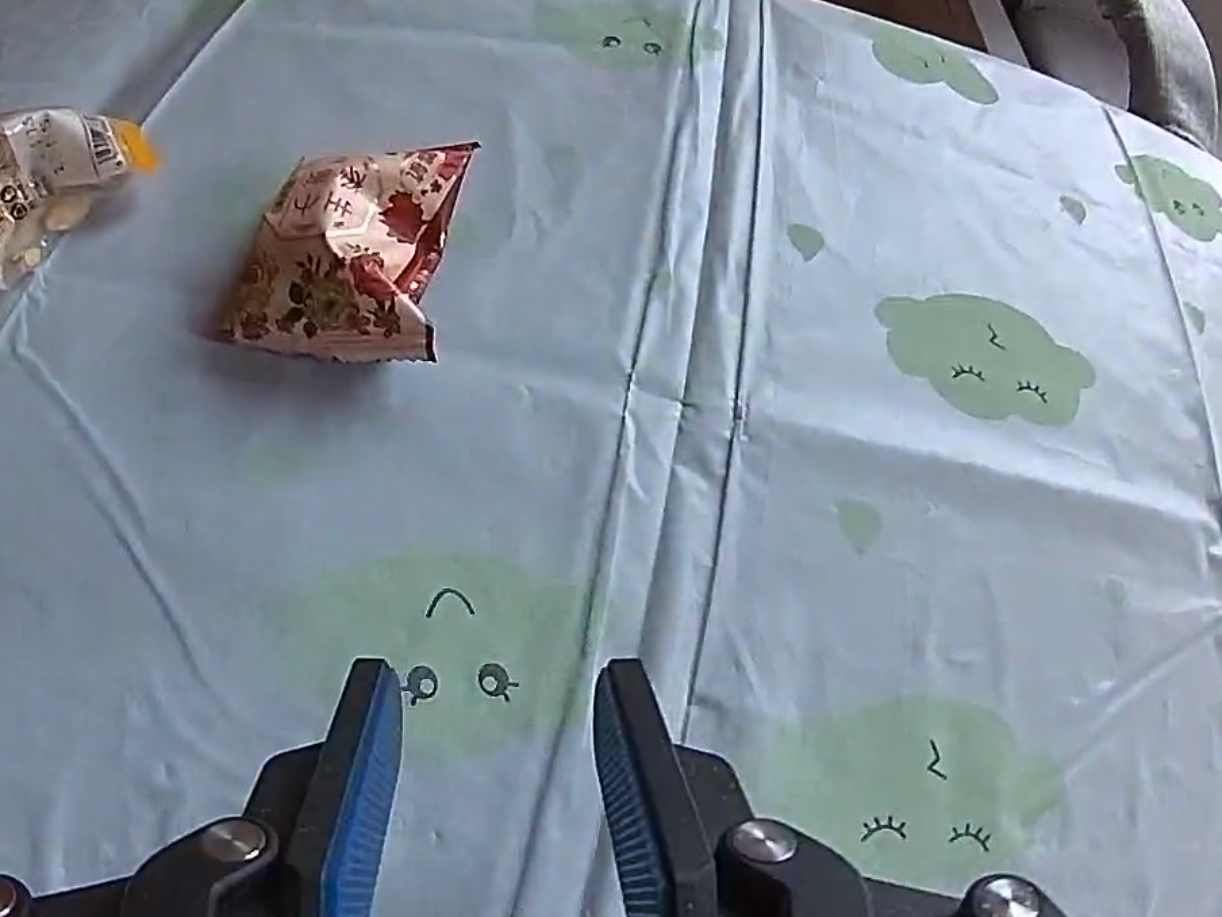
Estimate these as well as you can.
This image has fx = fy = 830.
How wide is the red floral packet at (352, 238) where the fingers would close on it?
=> Around 4.6cm across.
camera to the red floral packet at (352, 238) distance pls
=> Roughly 18.9cm.
